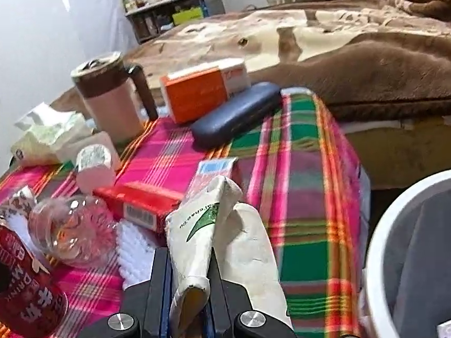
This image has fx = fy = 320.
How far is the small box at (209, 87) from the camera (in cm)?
48.4
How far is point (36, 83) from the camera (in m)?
1.70
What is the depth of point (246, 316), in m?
0.08
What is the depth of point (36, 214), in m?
0.29
